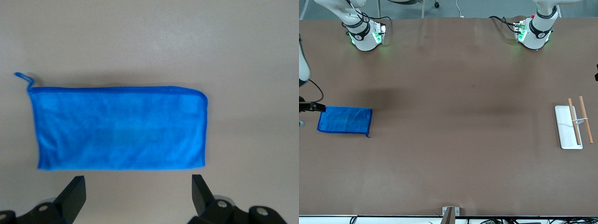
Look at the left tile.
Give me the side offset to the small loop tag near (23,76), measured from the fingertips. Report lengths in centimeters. 18.8 cm to the left.
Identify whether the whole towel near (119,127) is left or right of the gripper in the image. Left.
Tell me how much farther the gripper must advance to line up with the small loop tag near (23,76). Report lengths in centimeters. 13.1 cm.
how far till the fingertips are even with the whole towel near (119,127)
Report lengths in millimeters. 146 mm.
